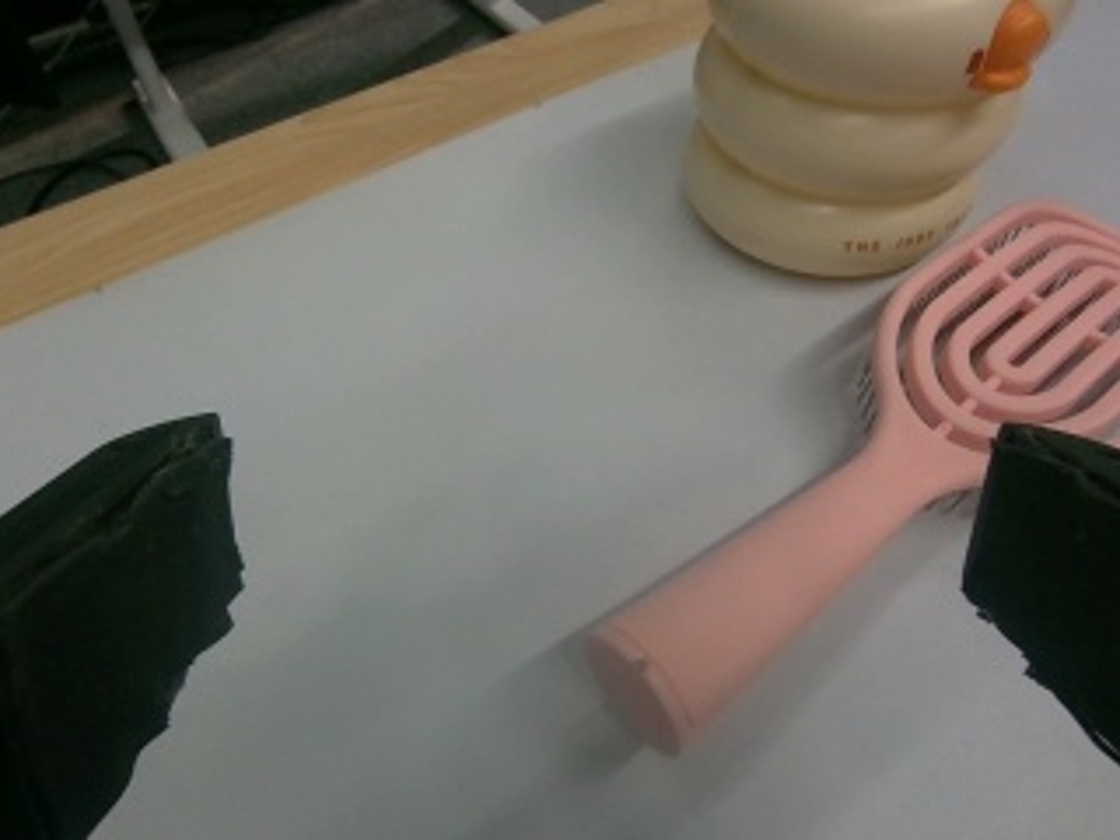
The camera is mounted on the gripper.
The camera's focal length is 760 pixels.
Input: Can you estimate how wide the pink handle at (684, 645) actually is? Reply in plain English.
Output: A grasp on the pink handle at (684, 645) requires a jaw opening of about 24 mm.
Input: How far away does the pink handle at (684, 645) sit from the point where this was shot? Reply in plain English.
Output: From where the picture was taken, the pink handle at (684, 645) is about 154 mm away.
